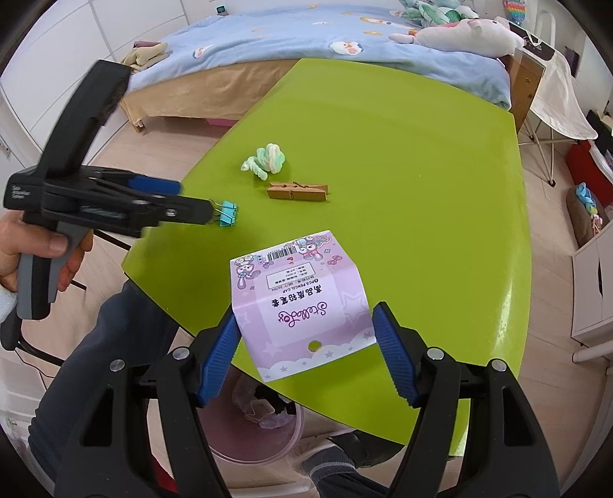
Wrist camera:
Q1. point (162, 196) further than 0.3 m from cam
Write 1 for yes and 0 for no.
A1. 0

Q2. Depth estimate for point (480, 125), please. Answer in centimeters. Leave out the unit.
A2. 27.3

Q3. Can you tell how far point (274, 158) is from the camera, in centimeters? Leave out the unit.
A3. 22.7

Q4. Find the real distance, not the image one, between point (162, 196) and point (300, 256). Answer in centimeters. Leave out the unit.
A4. 9.6

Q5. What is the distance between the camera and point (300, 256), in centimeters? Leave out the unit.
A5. 12.9

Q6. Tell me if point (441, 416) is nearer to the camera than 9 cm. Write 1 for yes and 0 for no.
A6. 1

